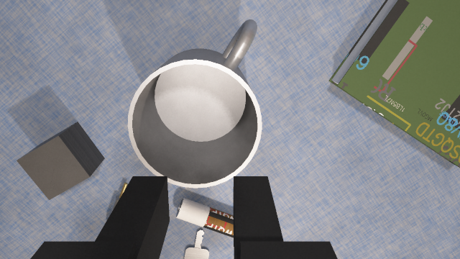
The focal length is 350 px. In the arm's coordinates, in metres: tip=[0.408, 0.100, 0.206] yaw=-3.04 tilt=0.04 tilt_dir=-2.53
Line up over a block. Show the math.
Block: at (62, 161)
Going straight down, the gripper lands at: (208, 93)
Gap right in the picture: about -0.125 m
Gap up in the picture: about -0.052 m
Picture right, in the arm's axes = (cos(yaw), sin(yaw)) = (cos(-3.04), sin(-3.04)) = (-0.995, -0.101)
Picture up, in the arm's axes = (-sin(yaw), cos(yaw)) = (0.101, -0.995)
Move = gap right * picture right + gap up * picture up = -0.125 * (-0.995, -0.101) + (-0.052) * (0.101, -0.995) = (0.119, 0.064) m
Goal = tip + move = (0.408, 0.100) + (0.119, 0.064) = (0.527, 0.164) m
Distance to move = sqrt(0.119^2 + 0.064^2) = 0.135 m
Lined up already (within 0.02 m)? 0.135 >= 0.02, so no
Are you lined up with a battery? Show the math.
Battery: at (205, 216)
Going straight down, the gripper lands at: (208, 93)
Gap right in the picture: about -0.003 m
Gap up in the picture: about -0.121 m
Picture right, in the arm's axes = (cos(yaw), sin(yaw)) = (cos(-3.04), sin(-3.04)) = (-0.995, -0.101)
Picture up, in the arm's axes = (-sin(yaw), cos(yaw)) = (0.101, -0.995)
Move = gap right * picture right + gap up * picture up = -0.003 * (-0.995, -0.101) + (-0.121) * (0.101, -0.995) = (-0.009, 0.121) m
Goal = tip + move = (0.408, 0.100) + (-0.009, 0.121) = (0.399, 0.221) m
Distance to move = sqrt((-0.009)^2 + 0.121^2) = 0.121 m
Lined up (within 0.02 m)? 0.121 >= 0.02, so no
